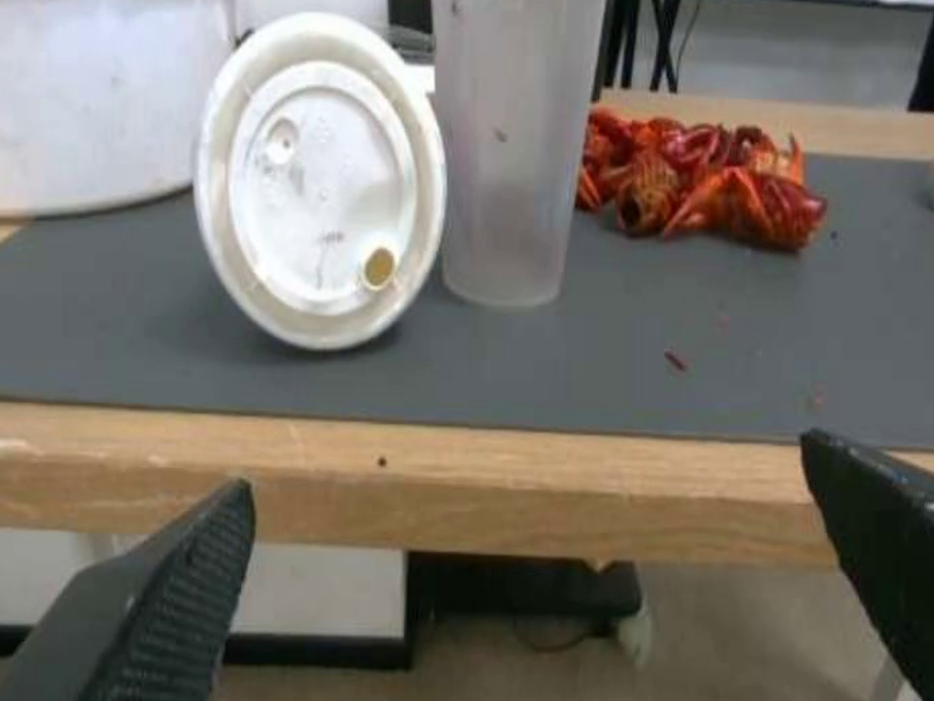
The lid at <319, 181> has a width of 8.7 centimeters.
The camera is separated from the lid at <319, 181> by 22.7 centimeters.
